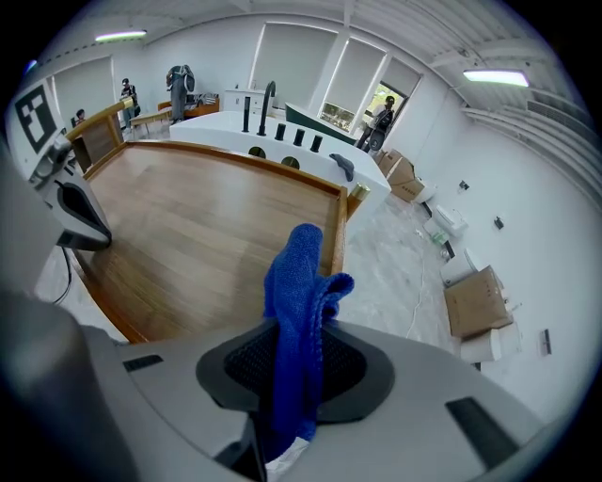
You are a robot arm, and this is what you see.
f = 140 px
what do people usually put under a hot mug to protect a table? a coaster
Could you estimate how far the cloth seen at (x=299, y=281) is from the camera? 10.2 cm.
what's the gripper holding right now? it's holding a blue cloth.
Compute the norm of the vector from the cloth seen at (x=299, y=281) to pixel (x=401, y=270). 145.3 cm.
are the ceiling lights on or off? on
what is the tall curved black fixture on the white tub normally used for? running water
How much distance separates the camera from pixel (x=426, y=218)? 223.9 cm.
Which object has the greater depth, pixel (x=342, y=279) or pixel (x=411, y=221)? Pixel (x=411, y=221).
